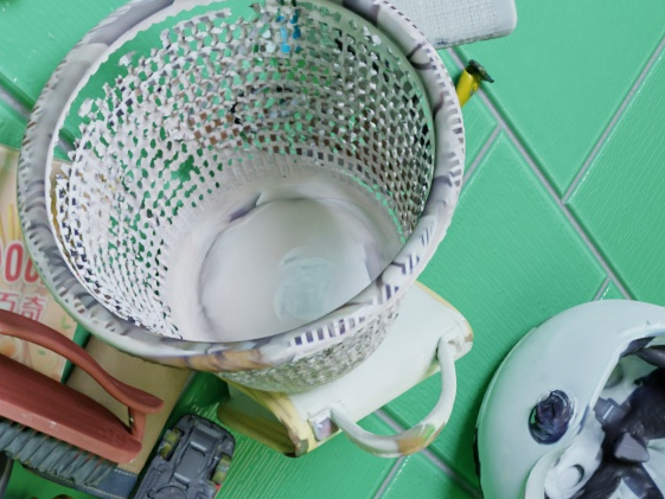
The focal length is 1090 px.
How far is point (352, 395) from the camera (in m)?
0.699
